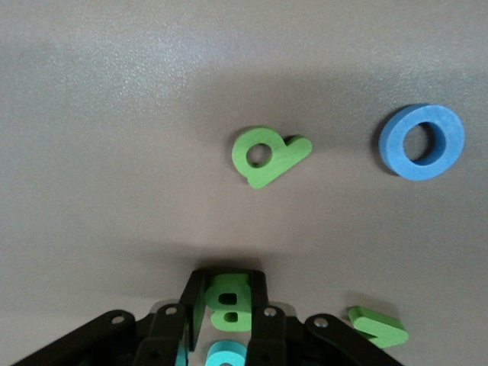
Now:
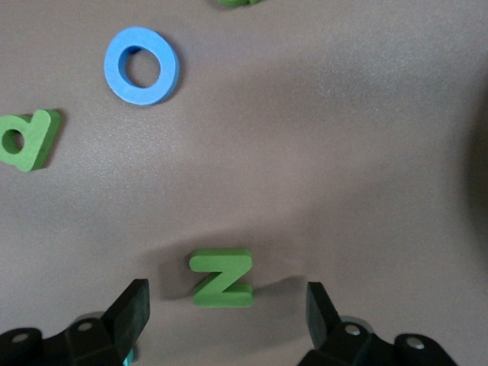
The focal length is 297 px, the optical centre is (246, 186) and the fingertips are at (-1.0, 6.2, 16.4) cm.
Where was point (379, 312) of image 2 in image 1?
out of view
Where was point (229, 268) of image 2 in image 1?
[385, 336]
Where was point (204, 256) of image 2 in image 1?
[370, 319]
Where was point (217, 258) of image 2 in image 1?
[381, 325]
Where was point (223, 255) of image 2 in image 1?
[386, 323]
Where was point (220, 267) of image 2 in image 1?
[378, 332]
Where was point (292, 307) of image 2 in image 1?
out of view
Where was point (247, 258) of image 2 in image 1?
[405, 333]
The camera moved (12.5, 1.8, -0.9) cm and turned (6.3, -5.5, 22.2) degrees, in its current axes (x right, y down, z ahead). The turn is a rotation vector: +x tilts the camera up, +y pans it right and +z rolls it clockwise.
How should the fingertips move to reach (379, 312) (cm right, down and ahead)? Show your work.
Same point in image 1: out of view, so can't triangulate
Estimated depth ≈ 15.9 cm
Right of the camera = (x - centre x) * depth / focal length = (379 - 246) * 15.9 / 297 = 7.1 cm
Down from the camera = (y - centre y) * depth / focal length = (312 - 186) * 15.9 / 297 = 6.7 cm
From the fingertips = (right, down, depth) - fingertips = (7.1, 6.7, 15.9) - (-1.0, 6.2, 16.4) = (8.1, 0.5, -0.5) cm
Between the fingers? no
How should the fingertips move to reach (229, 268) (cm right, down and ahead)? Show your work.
Same point in image 1: (385, 336)
Lens distortion: small
Corrected for the turn = (385, 336) rotated by (-6.3, 5.5, -22.2) degrees = (490, 311)
Parallax in x = 490 - 229 = 261 px
Pixels from centre = 490 - 246 = 244 px
Depth = (focal length * move right - pixels from centre * move ahead) / parallax = (297 * 12.5 - 244 * (-0.9)) / 261 = (3712.5 - (-219.6)) / 261 = 3932.1 / 261 = 15.1 cm
Right of the camera = (x - centre x) * depth / focal length = (229 - 246) * 15.1 / 297 = -0.9 cm
Down from the camera = (y - centre y) * depth / focal length = (268 - 186) * 15.1 / 297 = 4.2 cm
From the fingertips = (right, down, depth) - fingertips = (-0.9, 4.2, 15.1) - (-1.0, 6.2, 16.4) = (0.1, -2.0, -1.3) cm
Between the fingers? no
